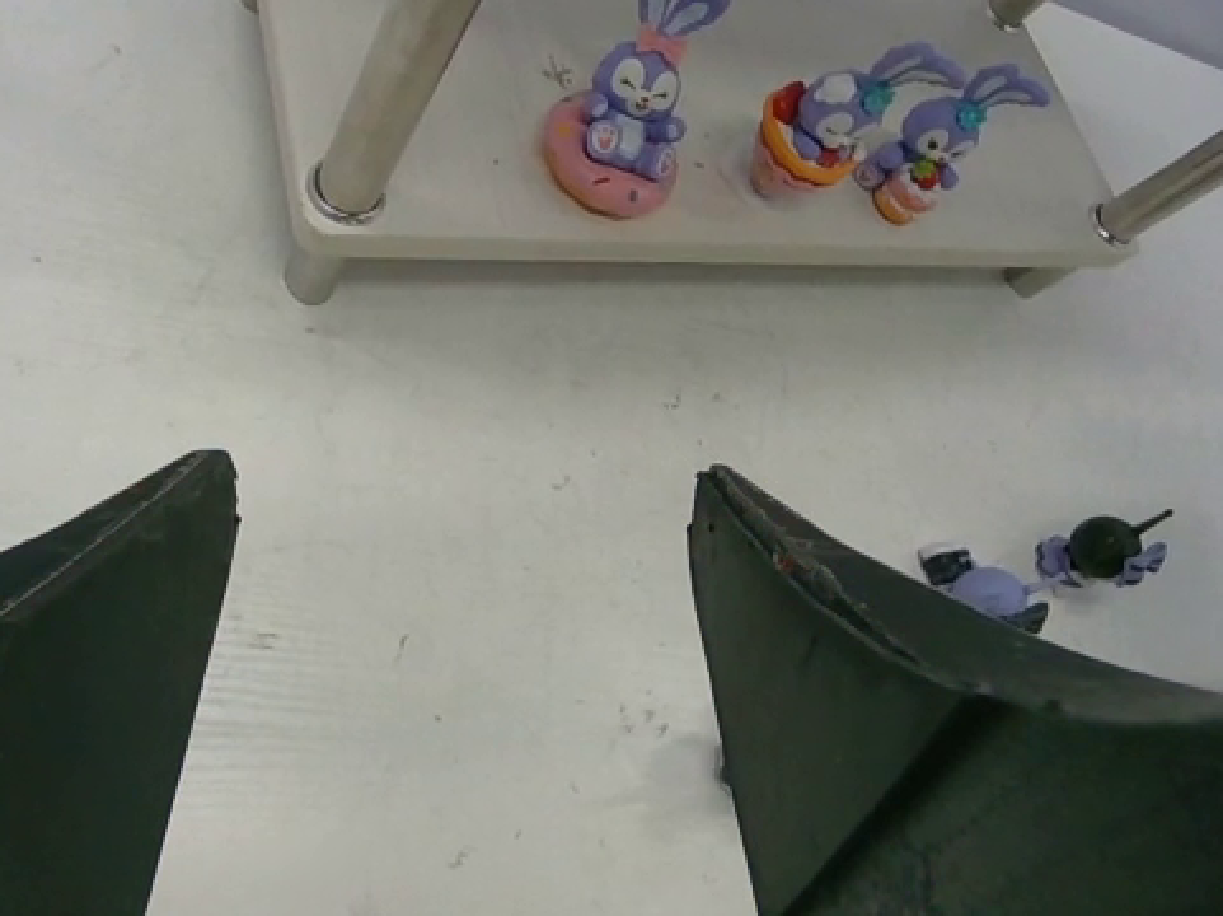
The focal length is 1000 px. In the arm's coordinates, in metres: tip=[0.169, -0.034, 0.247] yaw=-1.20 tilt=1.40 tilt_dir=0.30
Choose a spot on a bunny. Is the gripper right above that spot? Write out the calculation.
Bunny: pixel (636, 128)
Spot straight below the gripper: (221, 722)
Error right in the picture ≈ 0.124 m
Error up in the picture ≈ 0.230 m
Picture right, in the arm's axes = (cos(yaw), sin(yaw)) = (cos(-1.20), sin(-1.20)) = (0.362, -0.932)
Picture up, in the arm's axes = (-sin(yaw), cos(yaw)) = (0.932, 0.362)
Move = error right * picture right + error up * picture up = 0.124 * (0.362, -0.932) + 0.230 * (0.932, 0.362) = (0.259, -0.032) m
Target = tip + move = (0.169, -0.034) + (0.259, -0.032) = (0.428, -0.066) m
Distance to move = sqrt(0.259^2 + (-0.032)^2) = 0.261 m
Lined up (within 0.02 m)? 0.261 >= 0.02, so no
